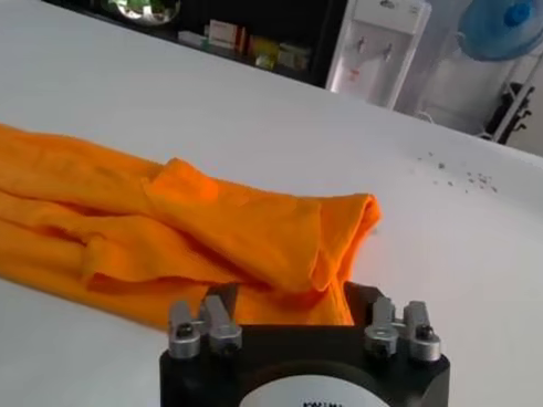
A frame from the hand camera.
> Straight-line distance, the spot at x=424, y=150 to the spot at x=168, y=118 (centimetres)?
35.0cm.
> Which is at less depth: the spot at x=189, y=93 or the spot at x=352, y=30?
The spot at x=189, y=93.
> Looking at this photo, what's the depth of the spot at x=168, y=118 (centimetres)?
45.5cm.
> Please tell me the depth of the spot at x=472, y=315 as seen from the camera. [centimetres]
29.0cm.
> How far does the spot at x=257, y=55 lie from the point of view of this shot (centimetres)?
180.3cm.
